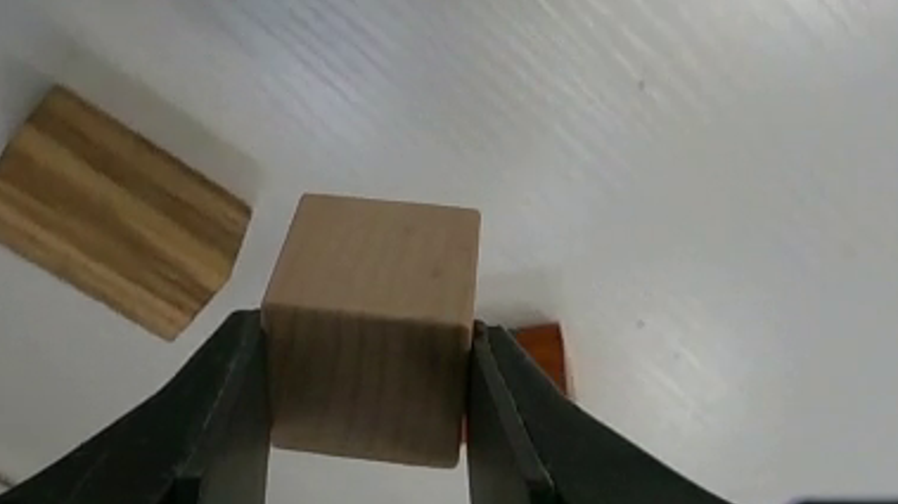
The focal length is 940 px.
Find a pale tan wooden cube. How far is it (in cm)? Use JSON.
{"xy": [368, 311], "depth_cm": 12.8}
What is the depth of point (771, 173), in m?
0.229
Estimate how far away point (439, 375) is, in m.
0.131
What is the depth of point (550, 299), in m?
0.258
